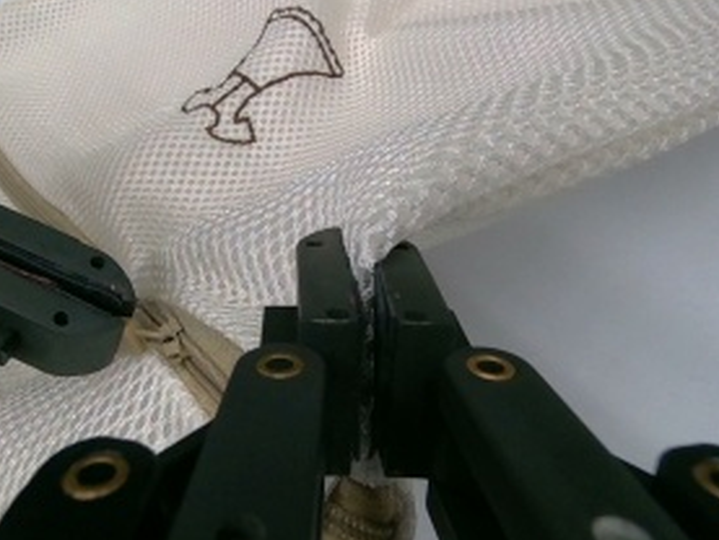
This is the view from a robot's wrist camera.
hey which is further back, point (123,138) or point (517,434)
point (123,138)
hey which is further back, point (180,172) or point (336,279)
point (180,172)
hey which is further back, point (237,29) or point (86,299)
point (237,29)
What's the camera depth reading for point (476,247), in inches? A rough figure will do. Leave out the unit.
8
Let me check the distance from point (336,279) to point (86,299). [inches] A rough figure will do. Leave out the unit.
3
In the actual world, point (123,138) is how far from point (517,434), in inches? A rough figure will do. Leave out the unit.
9
